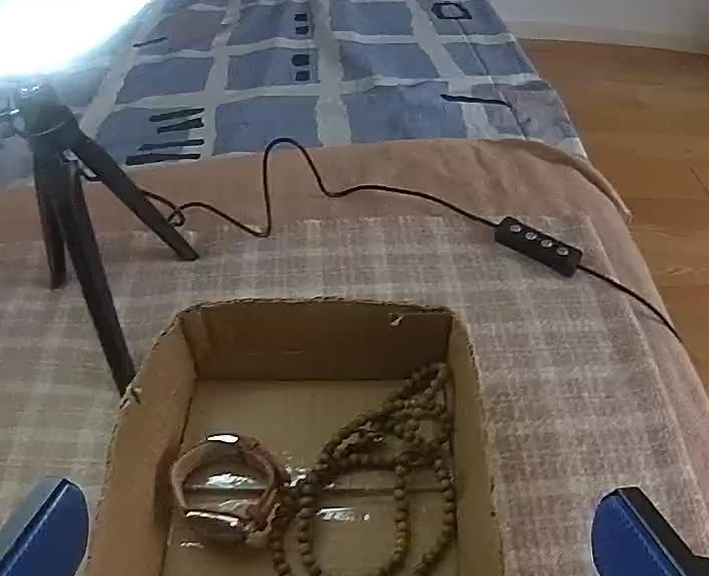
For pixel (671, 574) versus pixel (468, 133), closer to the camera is pixel (671, 574).
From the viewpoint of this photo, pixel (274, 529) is 30.4 centimeters away.
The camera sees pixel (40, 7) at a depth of 25.3 centimeters.
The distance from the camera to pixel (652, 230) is 100.0 centimeters.
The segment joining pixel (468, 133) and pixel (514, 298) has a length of 24.6 centimeters.
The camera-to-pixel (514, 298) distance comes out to 43.0 centimeters.
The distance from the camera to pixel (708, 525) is 29.7 centimeters.
